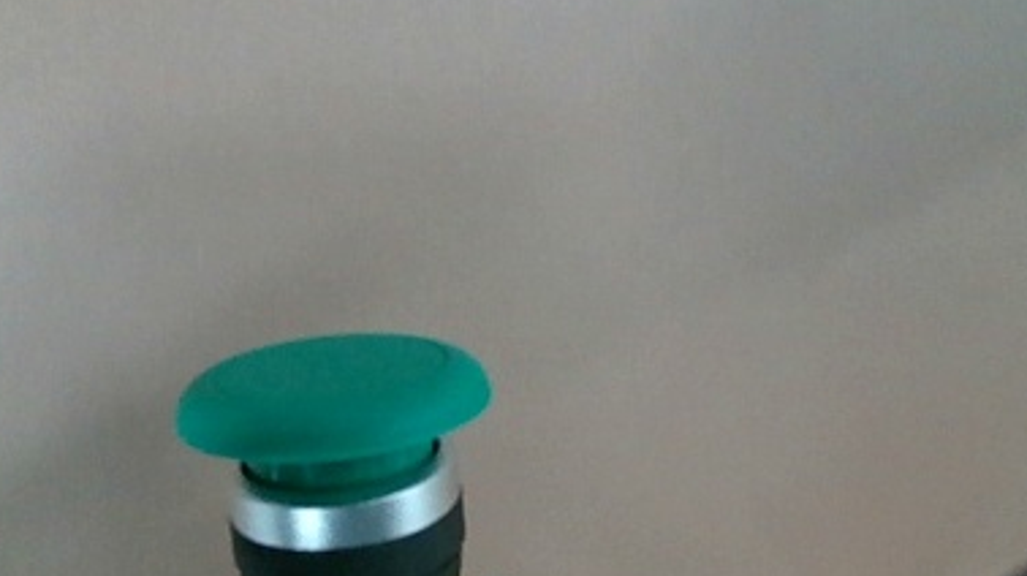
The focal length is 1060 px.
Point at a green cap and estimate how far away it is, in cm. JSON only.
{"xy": [324, 414], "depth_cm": 12.6}
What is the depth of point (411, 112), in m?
0.293
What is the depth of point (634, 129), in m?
0.296
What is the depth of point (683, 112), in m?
0.295
